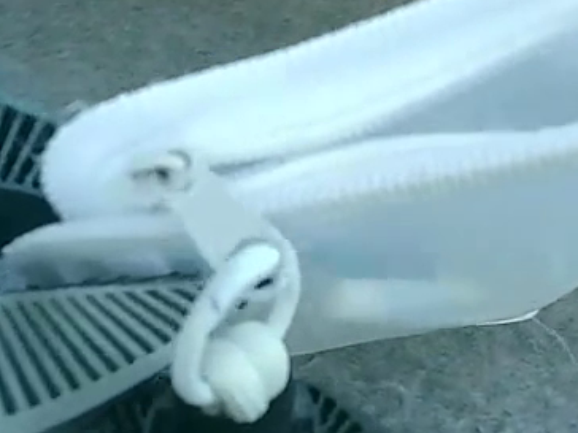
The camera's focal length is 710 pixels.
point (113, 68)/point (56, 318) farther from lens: point (113, 68)
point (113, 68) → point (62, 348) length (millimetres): 352
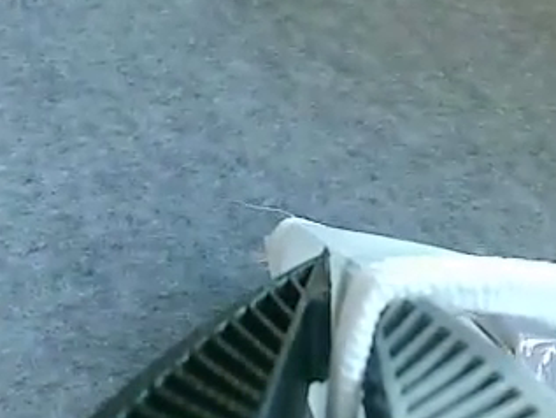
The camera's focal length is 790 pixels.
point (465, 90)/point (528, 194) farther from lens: point (465, 90)
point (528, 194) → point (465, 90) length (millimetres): 95
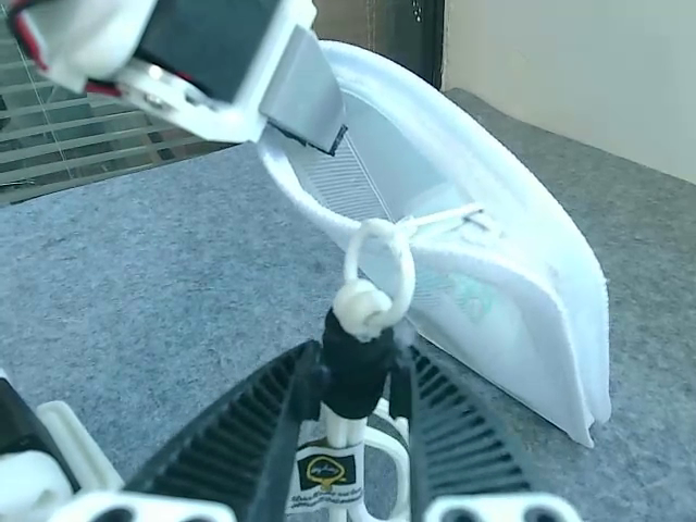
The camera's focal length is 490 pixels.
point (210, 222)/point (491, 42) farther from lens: point (491, 42)
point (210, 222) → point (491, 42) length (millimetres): 480
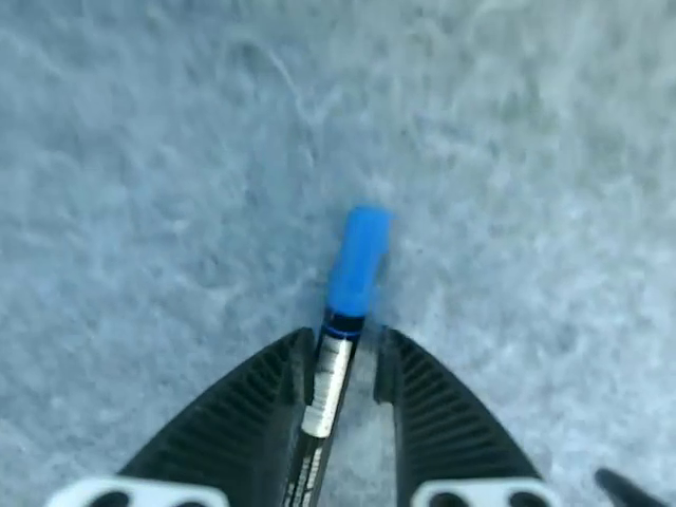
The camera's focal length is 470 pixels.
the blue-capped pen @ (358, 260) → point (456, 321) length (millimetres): 31
